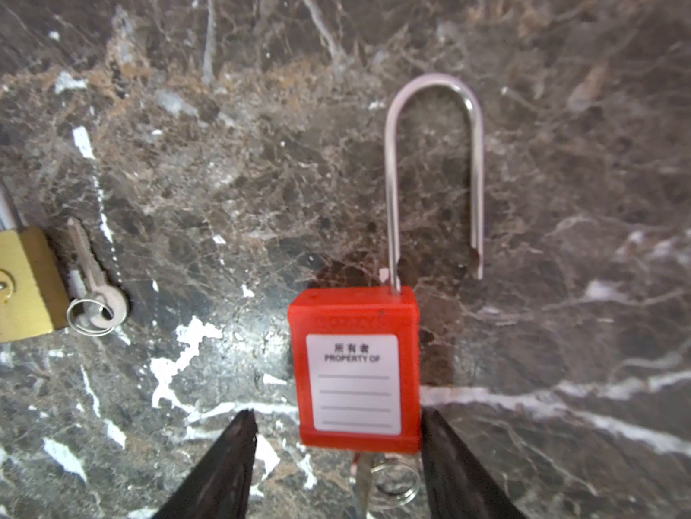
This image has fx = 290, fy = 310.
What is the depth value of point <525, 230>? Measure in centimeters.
The camera is 9.2cm from point <525, 230>.
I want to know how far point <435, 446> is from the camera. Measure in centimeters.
Somewhere near 7.7cm.
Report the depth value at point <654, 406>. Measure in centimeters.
9.8cm from the camera.
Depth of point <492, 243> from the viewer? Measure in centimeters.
Maybe 9.4cm.
